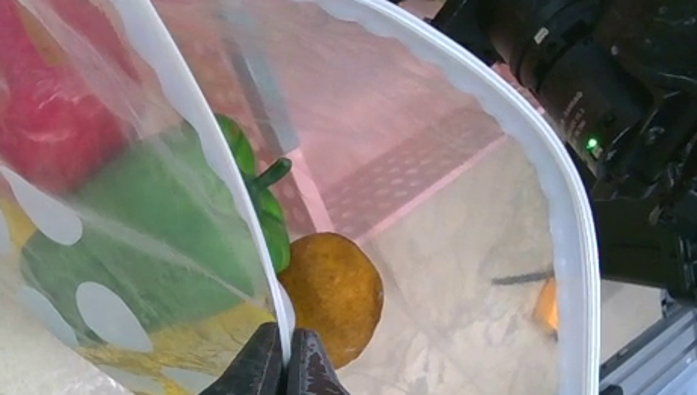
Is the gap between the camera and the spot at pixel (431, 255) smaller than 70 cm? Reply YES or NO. YES.
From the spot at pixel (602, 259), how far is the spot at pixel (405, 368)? 26.4 cm.
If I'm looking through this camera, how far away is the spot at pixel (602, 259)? 64.9 cm.
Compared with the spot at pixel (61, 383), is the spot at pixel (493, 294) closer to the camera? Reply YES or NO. NO.
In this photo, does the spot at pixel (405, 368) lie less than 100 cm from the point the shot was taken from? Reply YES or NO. YES.
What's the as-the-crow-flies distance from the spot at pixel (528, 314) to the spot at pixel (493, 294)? 5.6 cm.
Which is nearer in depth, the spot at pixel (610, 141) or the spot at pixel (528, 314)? The spot at pixel (610, 141).
